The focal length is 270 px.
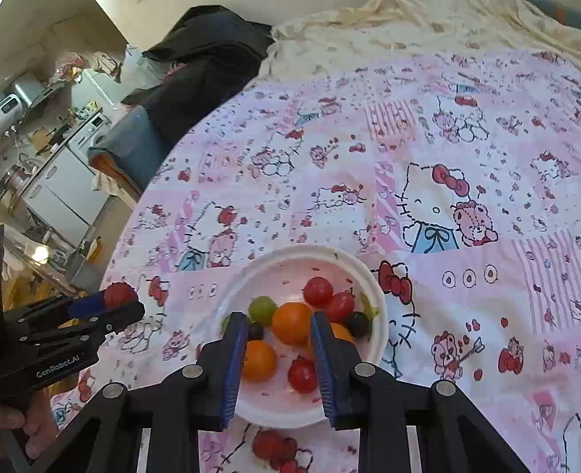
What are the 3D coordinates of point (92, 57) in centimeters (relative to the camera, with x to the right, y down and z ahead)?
(-207.7, -197.1, 184.2)

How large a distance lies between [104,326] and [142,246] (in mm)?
297

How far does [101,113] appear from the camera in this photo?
7.226ft

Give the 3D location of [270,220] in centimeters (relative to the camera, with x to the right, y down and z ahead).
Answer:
(-2.8, -2.2, 37.7)

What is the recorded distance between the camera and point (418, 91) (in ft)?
1.39

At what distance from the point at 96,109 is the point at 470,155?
3.27 meters

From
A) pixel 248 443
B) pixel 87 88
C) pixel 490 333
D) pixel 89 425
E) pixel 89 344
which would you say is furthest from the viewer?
pixel 87 88

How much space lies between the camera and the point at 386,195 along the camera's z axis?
0.32 m

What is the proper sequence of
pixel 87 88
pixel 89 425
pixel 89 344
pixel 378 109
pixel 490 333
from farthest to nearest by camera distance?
pixel 87 88 → pixel 378 109 → pixel 490 333 → pixel 89 344 → pixel 89 425

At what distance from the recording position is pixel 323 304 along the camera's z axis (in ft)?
0.87

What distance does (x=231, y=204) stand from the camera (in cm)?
42.9

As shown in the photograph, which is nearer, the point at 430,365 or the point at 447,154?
the point at 430,365

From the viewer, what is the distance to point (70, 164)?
6.192ft

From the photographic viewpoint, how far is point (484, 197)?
0.25 meters

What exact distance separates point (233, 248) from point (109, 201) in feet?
8.69

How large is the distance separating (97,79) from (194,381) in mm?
3353

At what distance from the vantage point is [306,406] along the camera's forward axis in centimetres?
21.2

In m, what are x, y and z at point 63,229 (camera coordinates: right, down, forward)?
(-2.043, -0.101, 1.820)

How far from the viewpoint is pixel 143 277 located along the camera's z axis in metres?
0.39

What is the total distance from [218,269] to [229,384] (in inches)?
11.16

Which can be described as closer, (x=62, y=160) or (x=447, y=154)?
(x=447, y=154)

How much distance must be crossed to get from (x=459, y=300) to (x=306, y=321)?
0.15 metres

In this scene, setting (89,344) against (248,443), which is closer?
(89,344)
